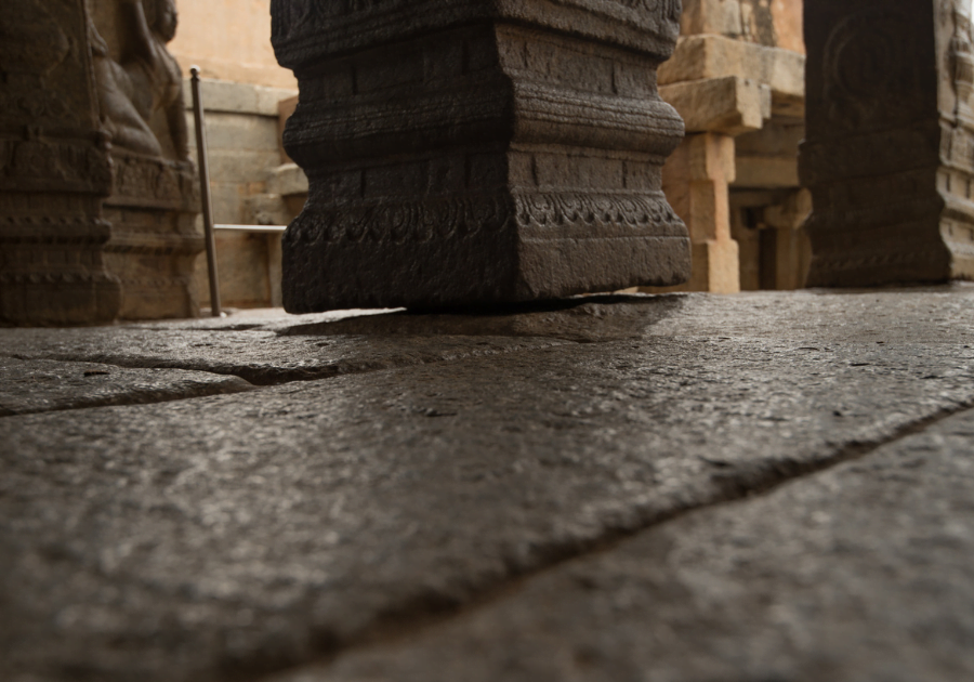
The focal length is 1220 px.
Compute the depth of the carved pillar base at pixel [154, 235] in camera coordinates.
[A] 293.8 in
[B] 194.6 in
B
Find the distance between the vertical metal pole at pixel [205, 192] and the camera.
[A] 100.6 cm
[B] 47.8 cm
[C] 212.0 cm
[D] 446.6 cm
D
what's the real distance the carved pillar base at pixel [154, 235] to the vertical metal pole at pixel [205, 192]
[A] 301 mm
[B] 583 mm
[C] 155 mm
B
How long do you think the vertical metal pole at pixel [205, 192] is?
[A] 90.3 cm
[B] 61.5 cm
A
